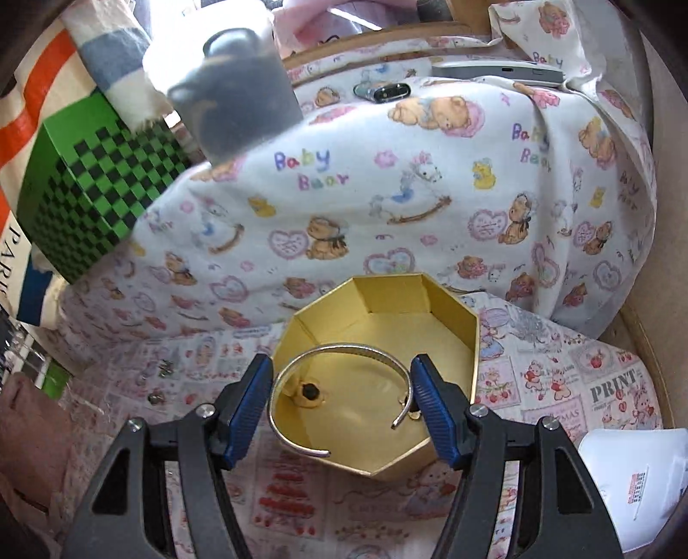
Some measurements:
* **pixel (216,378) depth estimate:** 8 inches
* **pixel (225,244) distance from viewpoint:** 7 inches
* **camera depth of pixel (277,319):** 9 inches
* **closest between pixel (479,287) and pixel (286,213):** pixel (286,213)
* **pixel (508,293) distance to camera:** 7 inches
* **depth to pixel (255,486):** 5 inches
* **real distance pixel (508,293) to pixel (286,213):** 7 inches
